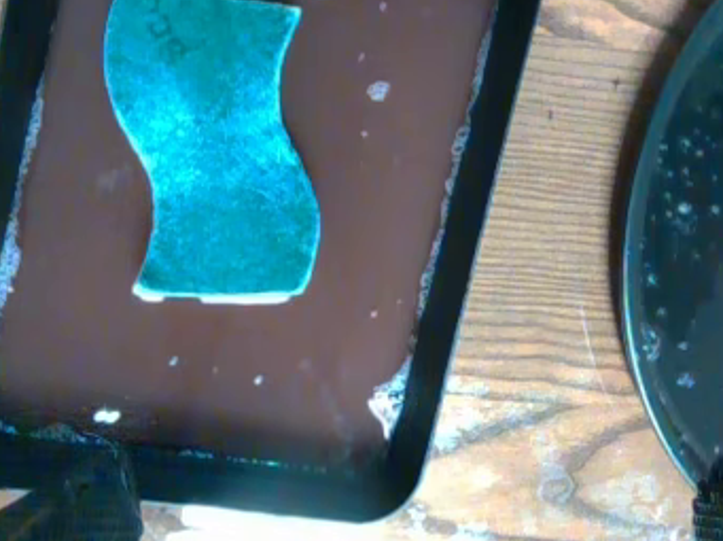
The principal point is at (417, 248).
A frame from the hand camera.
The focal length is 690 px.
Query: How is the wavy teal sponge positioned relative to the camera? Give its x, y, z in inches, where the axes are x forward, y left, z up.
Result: (10.0, 3.3, 2.9)
